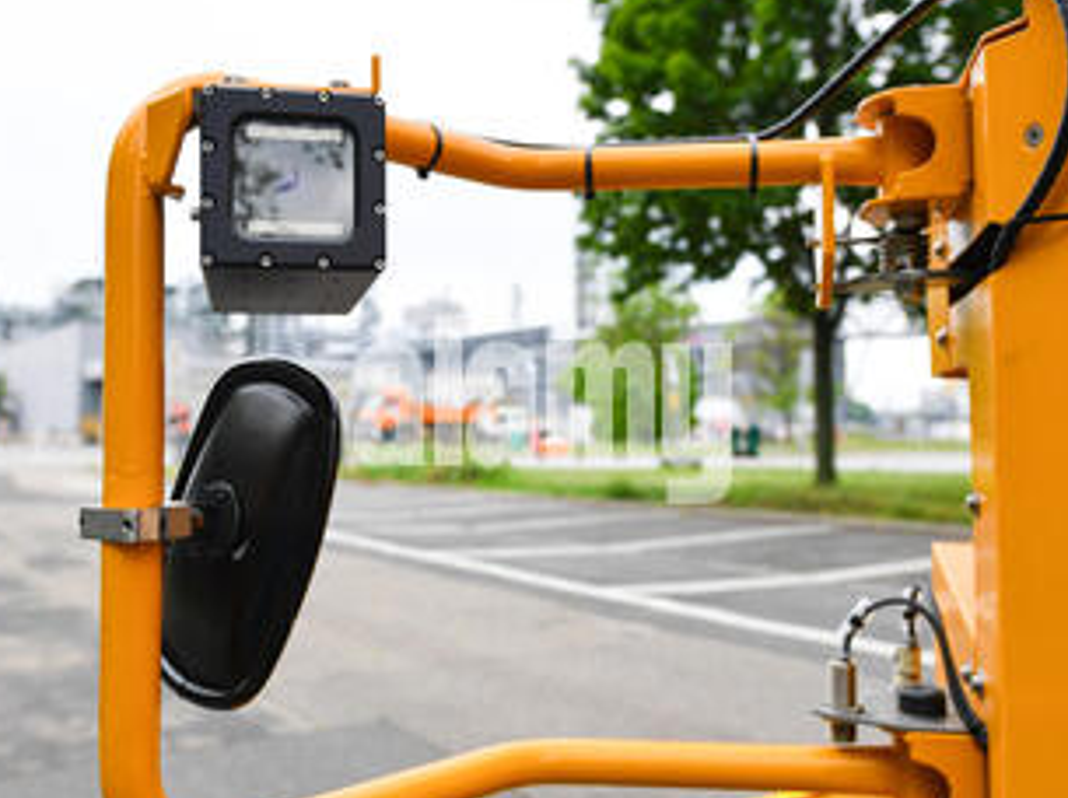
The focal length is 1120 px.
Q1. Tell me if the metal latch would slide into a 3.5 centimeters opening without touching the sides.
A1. yes

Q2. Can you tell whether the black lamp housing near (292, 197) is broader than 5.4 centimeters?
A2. yes

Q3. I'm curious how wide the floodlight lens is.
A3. approx. 8.5 centimeters

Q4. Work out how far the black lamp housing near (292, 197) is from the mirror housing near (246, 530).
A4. approx. 23.2 centimeters

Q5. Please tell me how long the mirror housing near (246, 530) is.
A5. approx. 24.6 centimeters

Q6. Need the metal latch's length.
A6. approx. 8.3 centimeters

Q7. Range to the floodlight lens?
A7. approx. 77.0 centimeters

